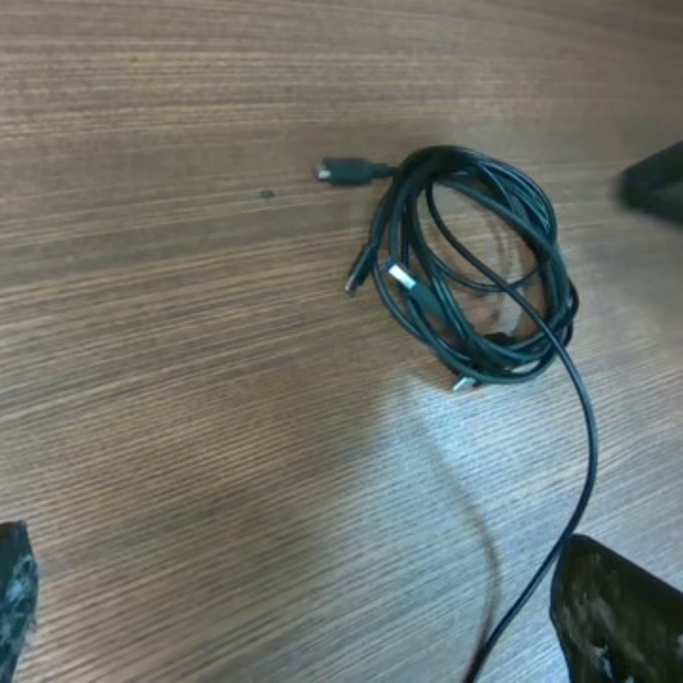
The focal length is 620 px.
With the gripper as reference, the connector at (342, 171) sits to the right.
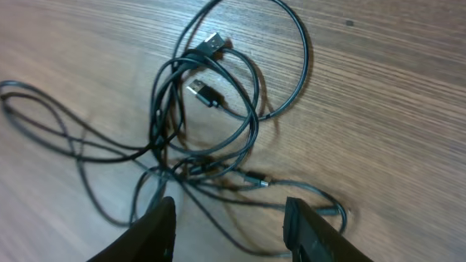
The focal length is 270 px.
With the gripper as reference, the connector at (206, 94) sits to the left.
